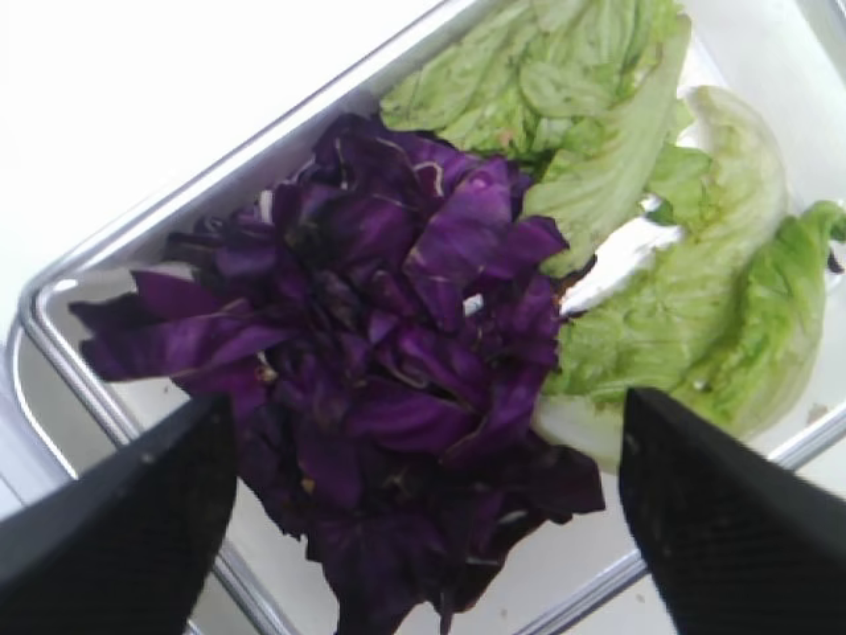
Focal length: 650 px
**which direction does the purple cabbage at (x=374, y=323) need to be dragged to reach the tray at (x=759, y=49), right or left?**
right

**Which is it in the photo: is the tray at (x=759, y=49) up or down from the purple cabbage at (x=374, y=323)?**
up

**Would a 1 in advance along the gripper axis move the fingertips beyond the level of the tray at (x=759, y=49)?**
No.

